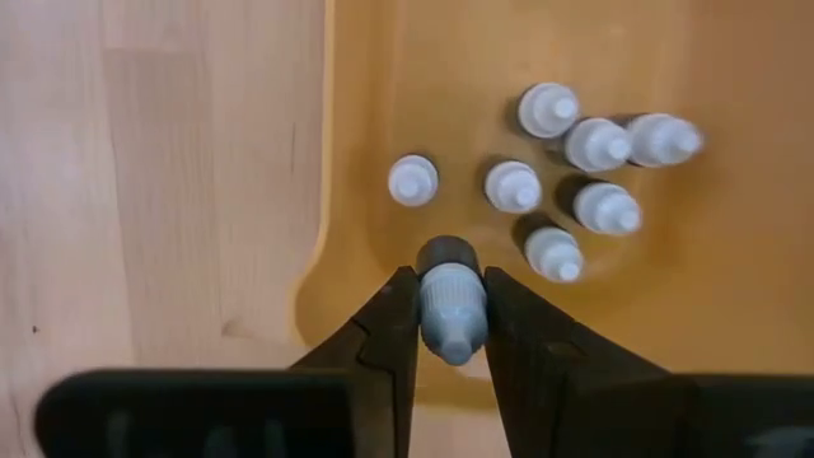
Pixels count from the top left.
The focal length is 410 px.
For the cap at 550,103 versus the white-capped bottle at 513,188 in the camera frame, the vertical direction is up.
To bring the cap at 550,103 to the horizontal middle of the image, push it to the left.
